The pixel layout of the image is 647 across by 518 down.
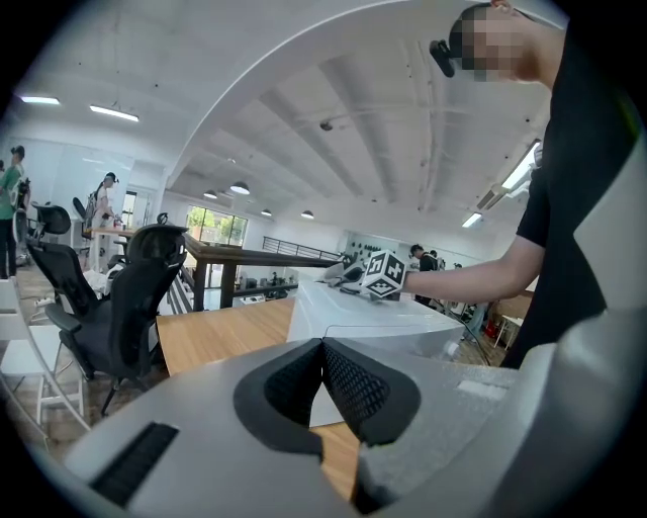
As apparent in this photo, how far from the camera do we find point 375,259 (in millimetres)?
343

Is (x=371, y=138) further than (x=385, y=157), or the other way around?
(x=385, y=157)

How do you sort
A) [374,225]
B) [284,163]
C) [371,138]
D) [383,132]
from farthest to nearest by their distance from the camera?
[374,225] > [284,163] > [371,138] > [383,132]

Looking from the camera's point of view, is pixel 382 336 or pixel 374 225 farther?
pixel 374 225

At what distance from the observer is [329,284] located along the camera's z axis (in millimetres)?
473

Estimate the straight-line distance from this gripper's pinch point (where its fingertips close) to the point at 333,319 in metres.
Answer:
0.15

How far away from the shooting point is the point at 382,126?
2.22 m

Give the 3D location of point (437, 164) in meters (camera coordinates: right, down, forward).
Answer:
(2.385, -2.026, 2.436)

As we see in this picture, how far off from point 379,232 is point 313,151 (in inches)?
138.73

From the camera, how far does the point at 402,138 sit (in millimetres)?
2319

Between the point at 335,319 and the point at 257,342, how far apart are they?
1.290 feet

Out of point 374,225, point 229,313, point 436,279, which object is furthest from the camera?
point 374,225

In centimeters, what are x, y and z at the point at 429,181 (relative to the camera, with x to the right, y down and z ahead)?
(264.1, -198.7, 310.5)

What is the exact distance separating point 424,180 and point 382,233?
8.011ft

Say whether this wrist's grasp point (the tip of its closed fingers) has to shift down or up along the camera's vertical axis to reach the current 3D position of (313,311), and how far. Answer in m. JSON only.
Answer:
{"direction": "down", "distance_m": 0.045}

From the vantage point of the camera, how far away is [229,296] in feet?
2.44

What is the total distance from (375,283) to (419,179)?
15.065 feet

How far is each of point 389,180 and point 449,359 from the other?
4879 mm

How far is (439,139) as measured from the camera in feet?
6.01

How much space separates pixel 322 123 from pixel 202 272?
8.171ft

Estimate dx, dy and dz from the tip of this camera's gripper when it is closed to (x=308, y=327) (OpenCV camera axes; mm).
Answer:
(-37, 83, 193)

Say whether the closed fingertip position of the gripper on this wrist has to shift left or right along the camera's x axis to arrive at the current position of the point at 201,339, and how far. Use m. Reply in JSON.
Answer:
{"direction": "left", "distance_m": 0.401}

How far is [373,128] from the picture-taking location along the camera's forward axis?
7.691 ft

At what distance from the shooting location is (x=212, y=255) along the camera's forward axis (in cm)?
61.7

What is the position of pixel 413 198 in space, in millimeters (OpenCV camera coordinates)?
(3088, -2125, 4533)

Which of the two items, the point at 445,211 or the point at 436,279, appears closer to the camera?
the point at 436,279

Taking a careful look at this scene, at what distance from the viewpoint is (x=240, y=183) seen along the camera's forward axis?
3.58 m
